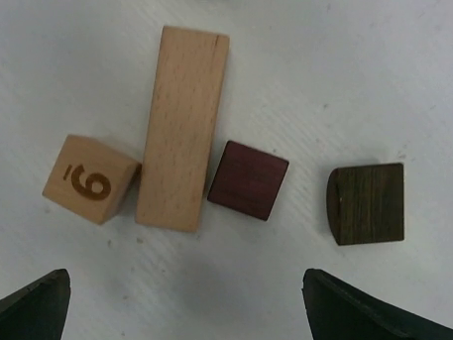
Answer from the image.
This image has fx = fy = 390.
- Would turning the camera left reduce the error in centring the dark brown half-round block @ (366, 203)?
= no
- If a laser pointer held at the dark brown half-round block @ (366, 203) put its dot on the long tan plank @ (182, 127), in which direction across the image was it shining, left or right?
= left
